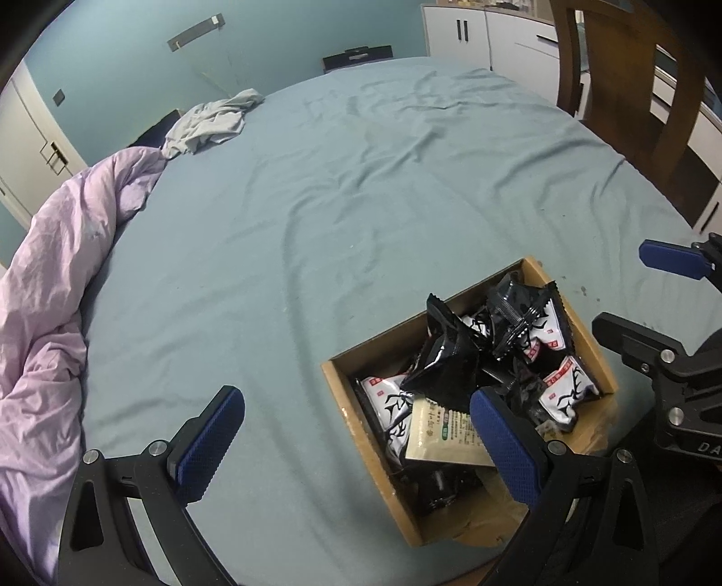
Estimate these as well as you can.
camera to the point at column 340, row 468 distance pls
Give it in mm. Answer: 201
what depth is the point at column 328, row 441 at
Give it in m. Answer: 0.213
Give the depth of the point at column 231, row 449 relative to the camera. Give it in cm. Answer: 21.9
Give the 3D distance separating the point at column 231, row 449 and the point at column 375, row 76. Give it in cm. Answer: 88.7
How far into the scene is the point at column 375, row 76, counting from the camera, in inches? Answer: 23.1
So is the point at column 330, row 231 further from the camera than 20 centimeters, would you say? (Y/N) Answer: Y
